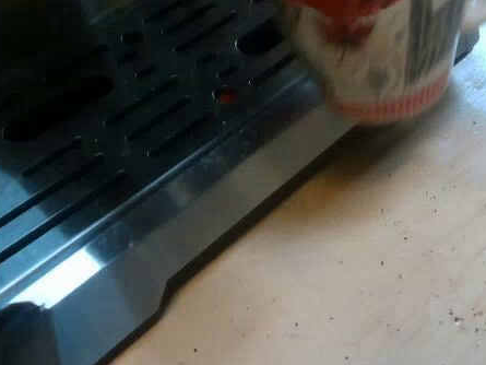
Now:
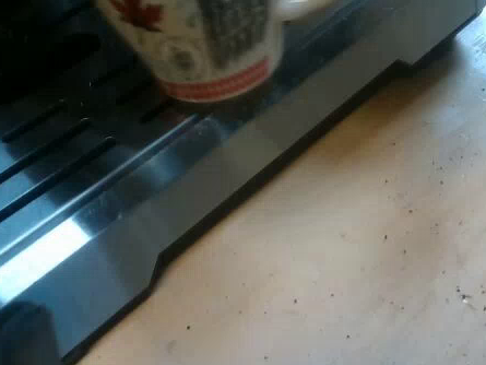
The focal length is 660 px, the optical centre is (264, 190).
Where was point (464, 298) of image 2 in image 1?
[457, 321]
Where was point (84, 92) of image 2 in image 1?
[98, 129]
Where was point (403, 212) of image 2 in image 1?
[399, 239]
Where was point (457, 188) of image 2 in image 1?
[449, 216]
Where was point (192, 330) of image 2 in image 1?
[199, 353]
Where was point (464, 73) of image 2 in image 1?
[456, 108]
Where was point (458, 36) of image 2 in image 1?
[451, 73]
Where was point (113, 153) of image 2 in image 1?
[124, 186]
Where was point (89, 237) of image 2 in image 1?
[101, 265]
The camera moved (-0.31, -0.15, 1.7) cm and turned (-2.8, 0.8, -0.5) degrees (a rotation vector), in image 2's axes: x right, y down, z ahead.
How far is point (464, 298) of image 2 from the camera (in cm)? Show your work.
Same point in image 1: (457, 321)
Lens distortion: small
With the camera's turn undone = (457, 321) rotated by (2.8, -0.8, 0.5) degrees = (444, 289)
Disparity in x = 444 - 464 = -20 px
Pixels from centre = 444 - 264 = 180 px
Depth = (focal length * move right - pixels from centre * move ahead) / disparity = (660 * (-0.31) - 180 * 1.7) / (-20) = (-204.6 - 306) / (-20) = -510.6 / (-20) = 25.5 cm
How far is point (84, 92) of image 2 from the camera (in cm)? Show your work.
Same point in image 1: (98, 129)
Lens distortion: small
With the camera's turn undone = (98, 129) rotated by (2.8, -0.8, 0.5) degrees = (88, 95)
Disparity in x = 88 - 84 = 4 px, too small to triangulate
Depth: about 26.9 cm
